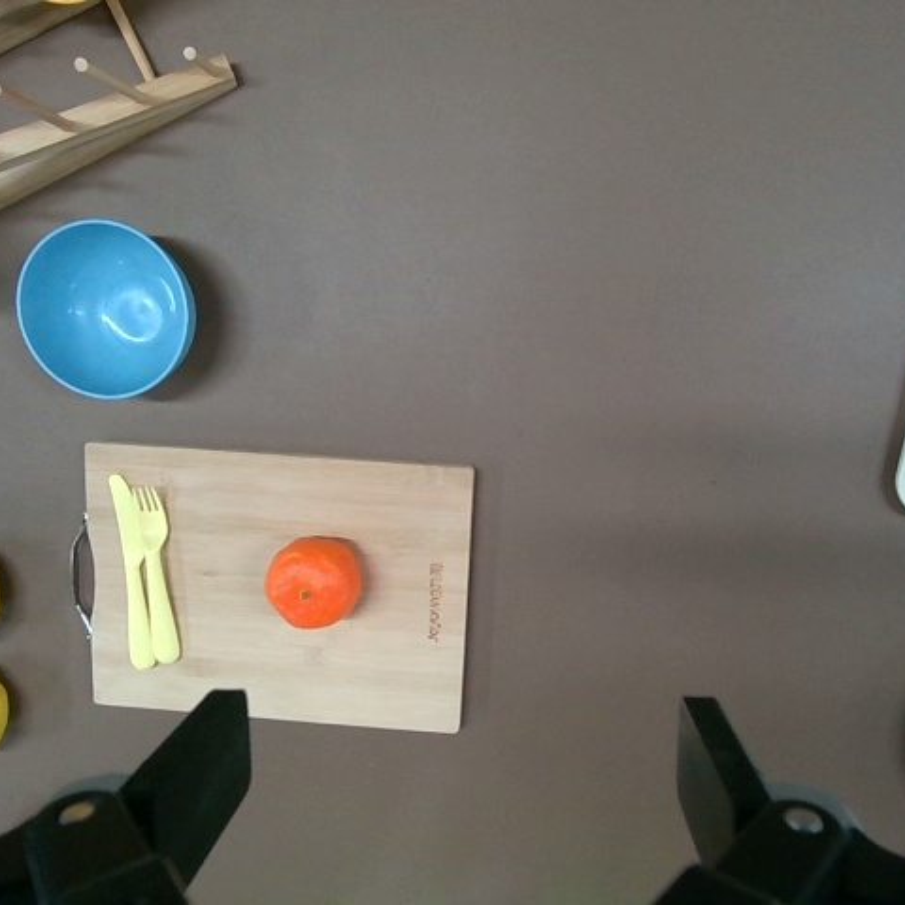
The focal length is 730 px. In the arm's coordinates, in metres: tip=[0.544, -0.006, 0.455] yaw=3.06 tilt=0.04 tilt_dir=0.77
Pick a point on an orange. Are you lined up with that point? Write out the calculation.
Orange: pixel (313, 575)
Spot straight below the gripper: (514, 469)
Gap right in the picture ≈ -0.156 m
Gap up in the picture ≈ -0.072 m
Picture right, in the arm's axes = (cos(yaw), sin(yaw)) = (cos(3.06), sin(3.06)) = (-0.997, 0.082)
Picture up, in the arm's axes = (-sin(yaw), cos(yaw)) = (-0.082, -0.997)
Move = gap right · picture right + gap up · picture up = -0.156 · (-0.997, 0.082) + (-0.072) · (-0.082, -0.997) = (0.161, 0.059) m
Goal = tip + move = (0.544, -0.006) + (0.161, 0.059) = (0.705, 0.053) m
Distance to move = √(0.161² + 0.059²) = 0.171 m
Lined up (within 0.02 m)? 0.171 ≥ 0.02, so no
